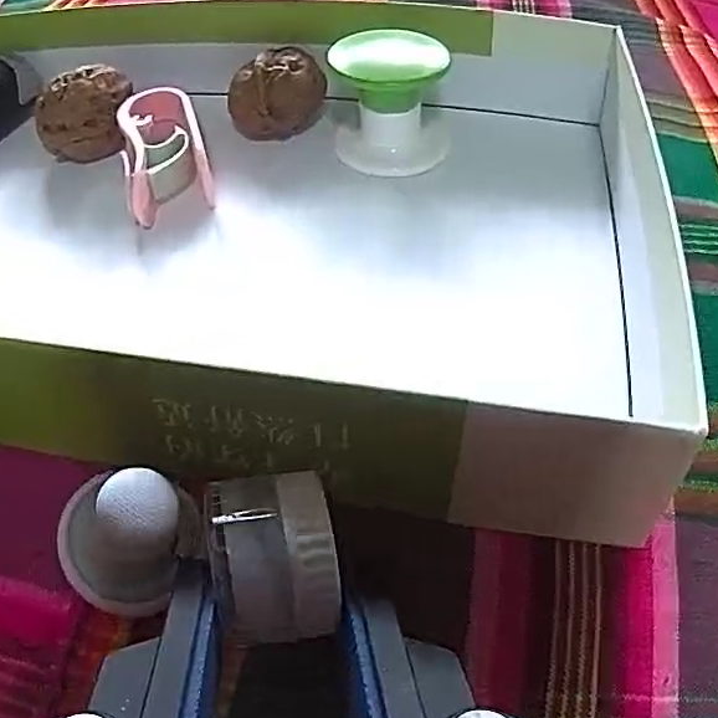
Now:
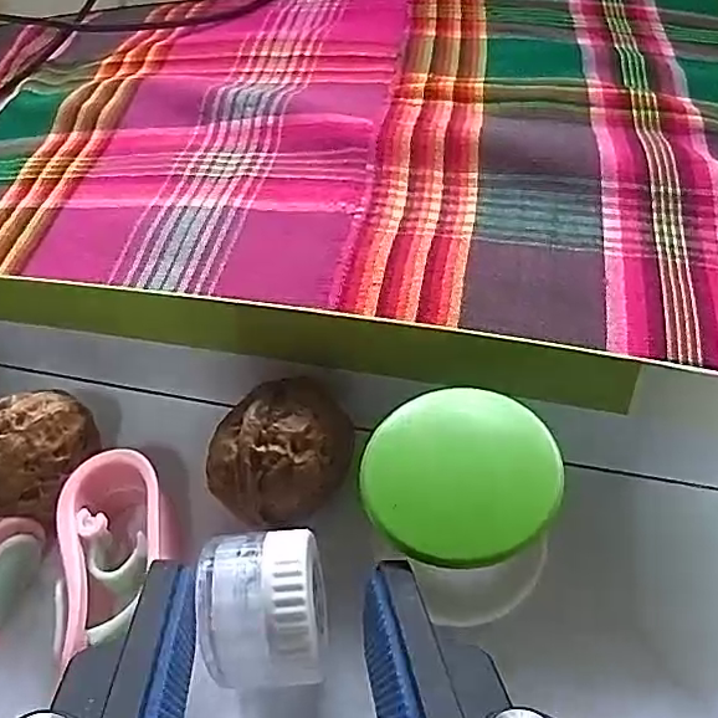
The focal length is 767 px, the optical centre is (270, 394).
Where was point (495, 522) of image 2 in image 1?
[412, 69]
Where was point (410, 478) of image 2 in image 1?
[358, 57]
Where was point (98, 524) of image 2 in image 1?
[148, 123]
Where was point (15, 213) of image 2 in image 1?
hidden
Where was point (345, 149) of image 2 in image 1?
out of view
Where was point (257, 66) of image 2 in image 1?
out of view
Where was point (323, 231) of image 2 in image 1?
hidden
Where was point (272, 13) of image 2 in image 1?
out of view
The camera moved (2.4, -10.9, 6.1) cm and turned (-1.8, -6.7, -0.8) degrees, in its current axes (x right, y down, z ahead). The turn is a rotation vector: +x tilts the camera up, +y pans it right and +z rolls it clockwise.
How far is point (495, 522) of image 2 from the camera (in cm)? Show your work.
Match in image 1: (412, 69)
Lens distortion: too large to triangulate
Depth ≈ 11.4 cm
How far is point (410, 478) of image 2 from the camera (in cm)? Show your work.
Match in image 1: (358, 57)
Lens distortion: too large to triangulate
Depth ≈ 12.2 cm
